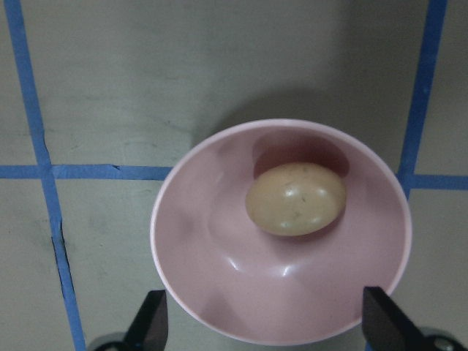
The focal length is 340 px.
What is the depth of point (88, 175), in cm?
23.1
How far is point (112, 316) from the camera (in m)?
0.274
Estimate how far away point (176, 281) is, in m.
0.197
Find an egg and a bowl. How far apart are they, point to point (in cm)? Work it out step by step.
Egg: at (296, 197), depth ≈ 19.4 cm
Bowl: at (262, 288), depth ≈ 22.5 cm
Gap in the image plane ≈ 6.5 cm
Depth gap = 22.5 - 19.4 = 3.1 cm
Distance = √(gap in the image plane² + depth gap²) = √(6.5² + 3.1²) = 7.2 cm
